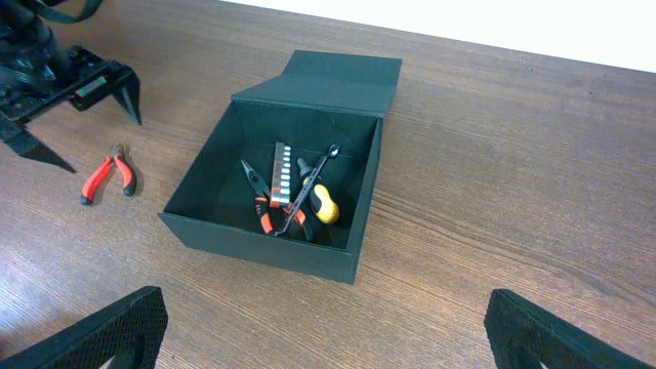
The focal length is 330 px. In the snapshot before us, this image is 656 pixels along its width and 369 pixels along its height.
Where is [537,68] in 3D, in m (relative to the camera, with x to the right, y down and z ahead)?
(0.362, -0.196, 0.560)

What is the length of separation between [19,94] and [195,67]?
344 millimetres

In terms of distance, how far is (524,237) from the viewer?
14.95 inches

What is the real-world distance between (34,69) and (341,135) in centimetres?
32.1

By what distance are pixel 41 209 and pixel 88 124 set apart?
0.167 meters

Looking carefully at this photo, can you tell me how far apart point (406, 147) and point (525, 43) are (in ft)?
1.090

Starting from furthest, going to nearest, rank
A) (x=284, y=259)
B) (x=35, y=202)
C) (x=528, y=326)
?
(x=35, y=202)
(x=284, y=259)
(x=528, y=326)

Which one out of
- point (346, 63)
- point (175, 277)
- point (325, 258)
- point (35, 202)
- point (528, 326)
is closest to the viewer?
point (528, 326)

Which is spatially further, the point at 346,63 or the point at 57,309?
the point at 346,63

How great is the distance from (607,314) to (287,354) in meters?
0.318

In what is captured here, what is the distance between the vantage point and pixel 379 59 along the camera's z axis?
0.601 m

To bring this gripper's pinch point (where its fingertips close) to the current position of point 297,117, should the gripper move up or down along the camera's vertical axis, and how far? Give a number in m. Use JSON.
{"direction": "up", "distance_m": 0.120}

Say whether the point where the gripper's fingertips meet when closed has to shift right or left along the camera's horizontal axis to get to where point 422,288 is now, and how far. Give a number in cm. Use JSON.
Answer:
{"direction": "right", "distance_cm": 10.4}

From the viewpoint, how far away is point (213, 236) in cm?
34.2

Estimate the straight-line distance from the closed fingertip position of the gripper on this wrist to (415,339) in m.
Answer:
0.272

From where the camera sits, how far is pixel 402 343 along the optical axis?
0.322 meters

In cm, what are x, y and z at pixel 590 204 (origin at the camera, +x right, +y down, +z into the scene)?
(32.2, 2.6, 39.9)

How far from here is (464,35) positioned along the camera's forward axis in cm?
62.0

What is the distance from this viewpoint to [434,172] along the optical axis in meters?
0.443

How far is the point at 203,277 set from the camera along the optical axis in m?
0.377

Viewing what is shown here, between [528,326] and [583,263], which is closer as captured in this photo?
[528,326]

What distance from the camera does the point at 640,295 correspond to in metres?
0.334

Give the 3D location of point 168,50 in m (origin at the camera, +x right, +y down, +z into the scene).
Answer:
(-0.318, -0.270, 0.672)

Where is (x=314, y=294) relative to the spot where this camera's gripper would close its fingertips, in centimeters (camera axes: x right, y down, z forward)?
(-1.1, 8.5, 26.2)

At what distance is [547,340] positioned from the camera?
6.9cm

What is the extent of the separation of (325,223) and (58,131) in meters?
0.483

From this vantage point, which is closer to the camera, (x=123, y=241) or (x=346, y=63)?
(x=123, y=241)
